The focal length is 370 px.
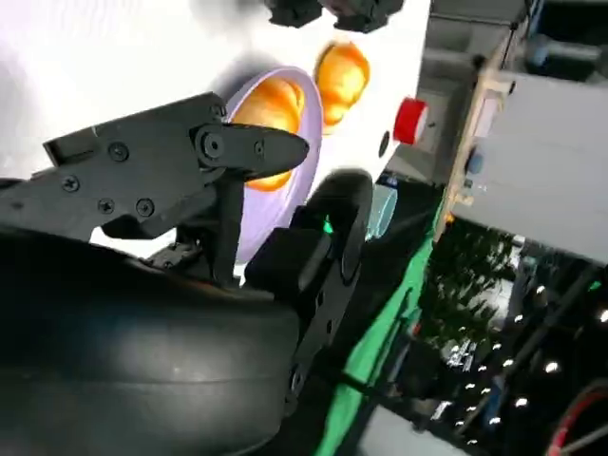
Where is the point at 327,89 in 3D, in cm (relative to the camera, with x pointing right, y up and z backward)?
(2.6, 16.3, -42.7)

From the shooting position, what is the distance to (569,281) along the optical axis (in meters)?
4.296

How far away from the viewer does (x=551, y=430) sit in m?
4.243

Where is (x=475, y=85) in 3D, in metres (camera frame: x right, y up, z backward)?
(0.864, 0.742, -1.867)

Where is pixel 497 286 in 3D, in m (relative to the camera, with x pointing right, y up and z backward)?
(2.195, -0.627, -4.212)

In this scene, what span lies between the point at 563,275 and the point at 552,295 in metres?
0.311

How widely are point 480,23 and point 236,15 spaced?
224.0 cm

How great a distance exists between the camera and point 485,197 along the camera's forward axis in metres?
2.460

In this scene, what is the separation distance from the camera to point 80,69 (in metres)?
0.198

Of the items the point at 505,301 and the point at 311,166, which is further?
the point at 505,301

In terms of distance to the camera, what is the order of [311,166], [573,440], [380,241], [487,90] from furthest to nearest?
[573,440], [487,90], [380,241], [311,166]

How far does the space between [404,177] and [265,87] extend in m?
1.060

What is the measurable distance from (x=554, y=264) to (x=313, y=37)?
490.8cm

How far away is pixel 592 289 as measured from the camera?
4.199 m

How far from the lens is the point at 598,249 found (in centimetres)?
236.7

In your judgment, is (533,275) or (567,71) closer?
(567,71)

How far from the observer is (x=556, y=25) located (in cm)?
202.9

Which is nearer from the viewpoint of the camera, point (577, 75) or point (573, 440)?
point (577, 75)

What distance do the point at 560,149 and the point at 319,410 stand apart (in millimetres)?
2055

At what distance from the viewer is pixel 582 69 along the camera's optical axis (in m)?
1.961

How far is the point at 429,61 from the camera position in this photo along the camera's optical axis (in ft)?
6.798

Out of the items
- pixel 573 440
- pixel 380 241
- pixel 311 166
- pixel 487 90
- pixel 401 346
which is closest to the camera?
pixel 311 166

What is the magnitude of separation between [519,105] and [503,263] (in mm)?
2682
